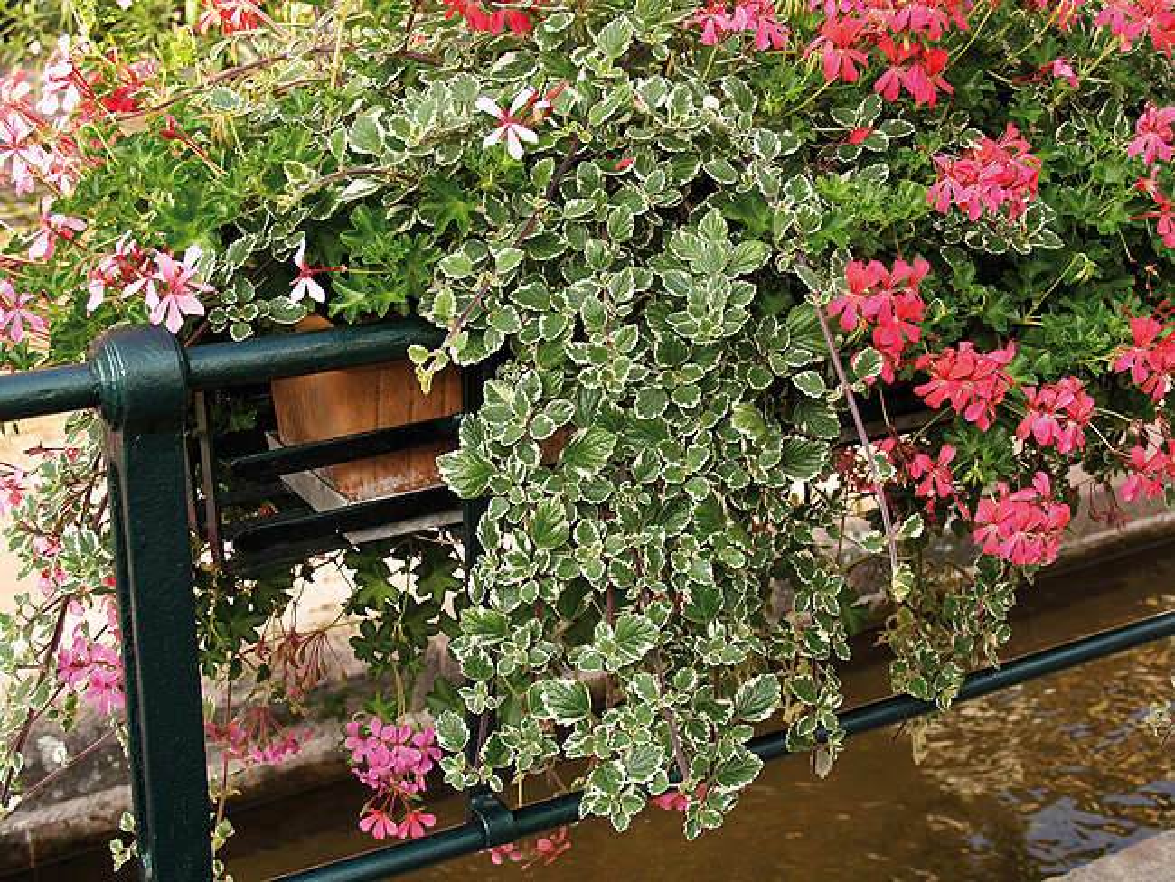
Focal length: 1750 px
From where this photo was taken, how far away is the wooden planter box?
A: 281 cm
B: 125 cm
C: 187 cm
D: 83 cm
B
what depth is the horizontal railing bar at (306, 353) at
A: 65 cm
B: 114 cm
B
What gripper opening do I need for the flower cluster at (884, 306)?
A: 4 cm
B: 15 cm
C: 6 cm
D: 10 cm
C
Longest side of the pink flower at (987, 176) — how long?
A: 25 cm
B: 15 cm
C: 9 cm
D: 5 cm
C
